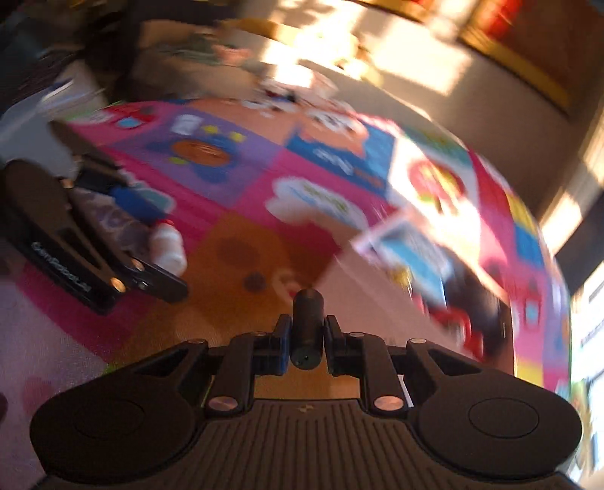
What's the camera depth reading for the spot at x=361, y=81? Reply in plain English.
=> From the viewpoint of this photo, the spot at x=361, y=81 is 120.4 centimeters away.
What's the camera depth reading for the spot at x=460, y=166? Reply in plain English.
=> From the viewpoint of this photo, the spot at x=460, y=166 is 53.4 centimeters away.
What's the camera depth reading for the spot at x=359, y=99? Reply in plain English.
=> From the viewpoint of this photo, the spot at x=359, y=99 is 120.9 centimeters away.
